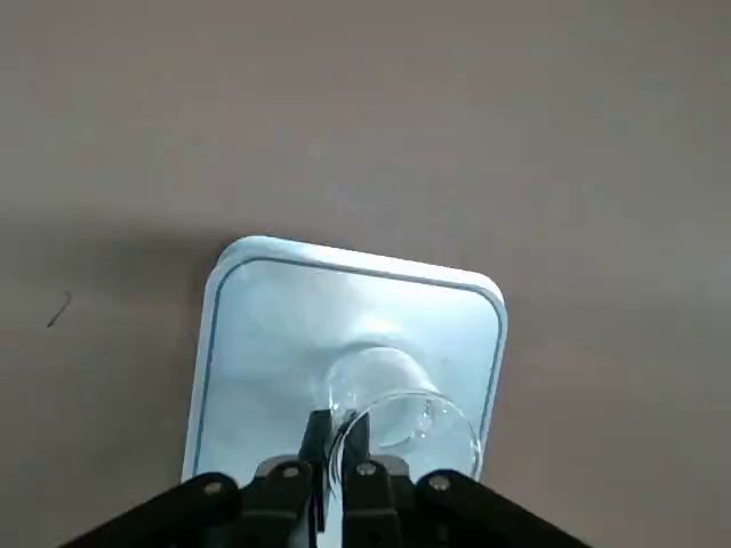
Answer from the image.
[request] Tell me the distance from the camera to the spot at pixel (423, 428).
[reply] Approx. 21.0cm
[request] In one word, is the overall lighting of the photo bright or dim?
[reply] Dim.
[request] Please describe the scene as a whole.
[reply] A black gripper reaches in from the bottom edge and holds the rim of a clear, round vessel. The vessel is over a pale, rounded rectangular object with a raised border, which rests on a plain brownish-grey surface. A small dark mark is visible on the surface to the left.
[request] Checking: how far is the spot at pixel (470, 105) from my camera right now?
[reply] Approx. 23.6cm
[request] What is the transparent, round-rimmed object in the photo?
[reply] A clear cup or glass.
